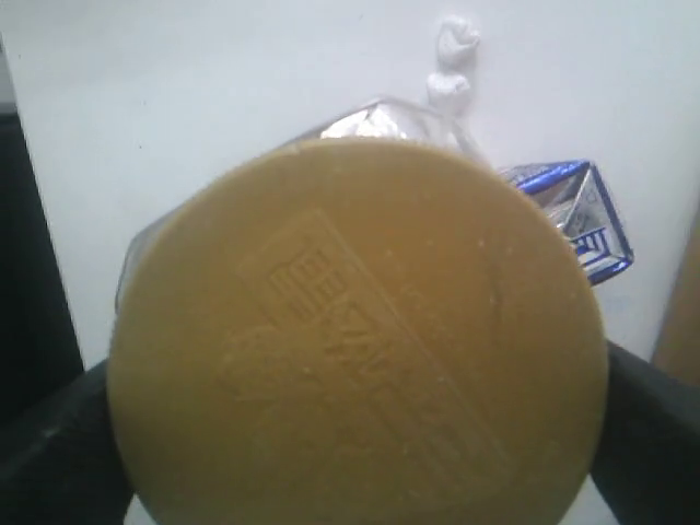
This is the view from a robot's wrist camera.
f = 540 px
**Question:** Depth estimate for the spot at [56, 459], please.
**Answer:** 82 millimetres.

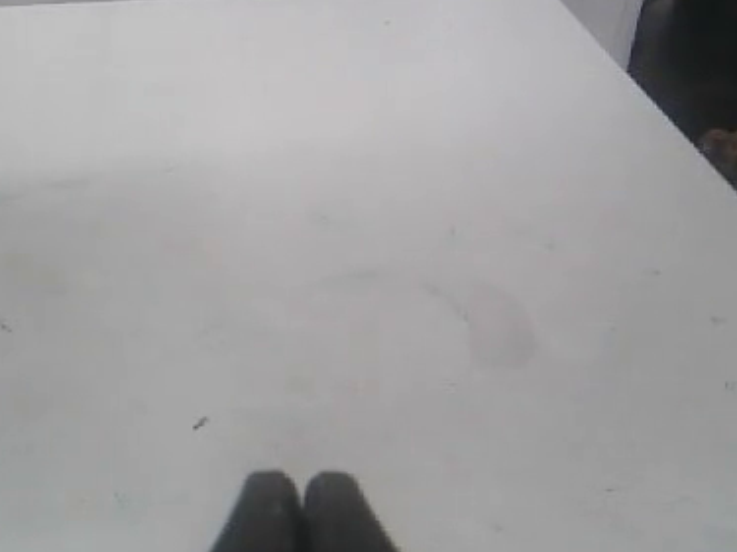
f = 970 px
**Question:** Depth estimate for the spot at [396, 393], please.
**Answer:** 367 millimetres.

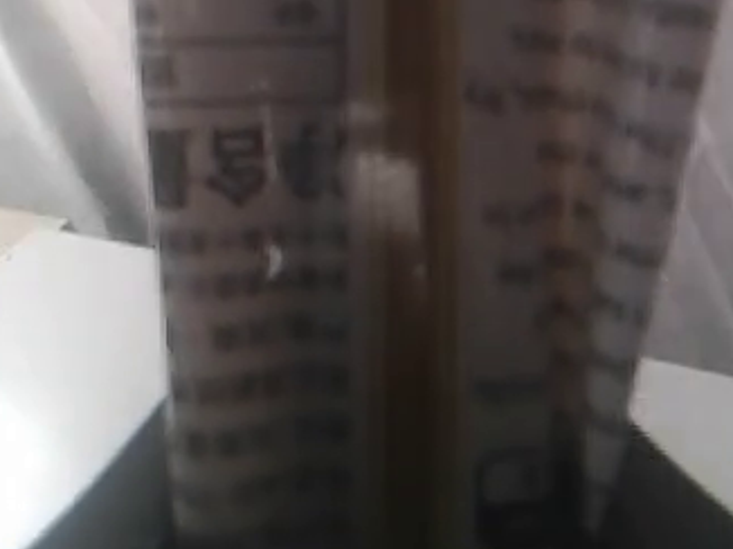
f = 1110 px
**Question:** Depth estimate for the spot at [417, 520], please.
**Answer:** 88 millimetres.

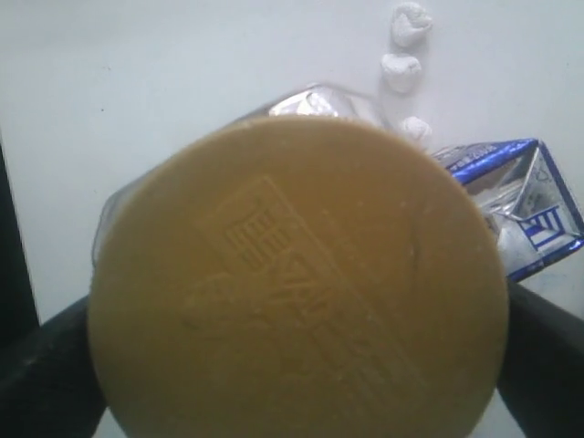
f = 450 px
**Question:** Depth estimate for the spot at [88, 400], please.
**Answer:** 100 millimetres.

